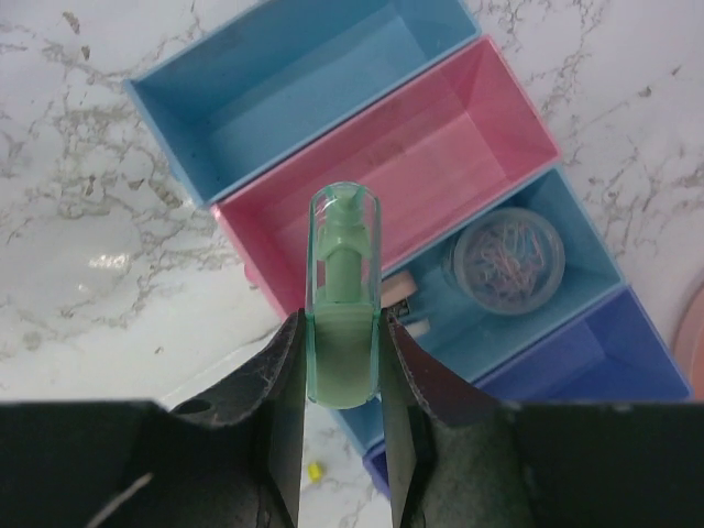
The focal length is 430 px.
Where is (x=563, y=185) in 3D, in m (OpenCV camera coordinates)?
(0.110, -0.041, 0.221)

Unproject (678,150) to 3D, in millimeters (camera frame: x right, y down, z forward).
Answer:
(226, -79, 294)

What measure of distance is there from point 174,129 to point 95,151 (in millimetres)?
87

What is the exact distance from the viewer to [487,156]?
0.285 meters

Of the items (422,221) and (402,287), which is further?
(422,221)

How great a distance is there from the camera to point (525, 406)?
0.034 m

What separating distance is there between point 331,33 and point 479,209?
0.154 metres

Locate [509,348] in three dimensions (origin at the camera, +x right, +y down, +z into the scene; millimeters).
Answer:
(85, 44, 227)

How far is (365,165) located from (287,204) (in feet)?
0.189

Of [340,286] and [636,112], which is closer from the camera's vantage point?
[340,286]

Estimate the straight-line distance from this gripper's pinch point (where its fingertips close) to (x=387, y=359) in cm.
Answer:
4.2

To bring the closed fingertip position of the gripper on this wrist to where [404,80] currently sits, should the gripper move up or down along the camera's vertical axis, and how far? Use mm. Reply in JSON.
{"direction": "up", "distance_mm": 113}

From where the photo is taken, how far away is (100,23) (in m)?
0.281

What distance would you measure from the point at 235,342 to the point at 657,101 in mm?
332

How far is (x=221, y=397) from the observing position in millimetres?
79

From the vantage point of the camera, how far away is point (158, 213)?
287 millimetres

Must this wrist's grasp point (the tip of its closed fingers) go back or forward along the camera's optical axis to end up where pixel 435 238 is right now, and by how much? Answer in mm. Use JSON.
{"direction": "forward", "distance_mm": 70}

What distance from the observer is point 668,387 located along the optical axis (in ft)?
0.780

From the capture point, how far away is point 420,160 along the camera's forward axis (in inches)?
11.23

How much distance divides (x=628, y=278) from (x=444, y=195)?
143mm

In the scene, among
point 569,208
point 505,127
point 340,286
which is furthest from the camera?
point 505,127

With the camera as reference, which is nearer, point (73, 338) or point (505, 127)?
point (505, 127)

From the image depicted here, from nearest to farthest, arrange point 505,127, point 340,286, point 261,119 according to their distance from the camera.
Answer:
point 340,286 → point 505,127 → point 261,119

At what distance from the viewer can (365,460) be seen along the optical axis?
22.0 centimetres

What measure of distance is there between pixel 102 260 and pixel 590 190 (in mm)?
335

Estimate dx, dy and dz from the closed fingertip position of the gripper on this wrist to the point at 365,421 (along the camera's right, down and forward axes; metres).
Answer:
(0.011, 0.068, 0.094)

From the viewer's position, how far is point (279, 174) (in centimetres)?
22.6
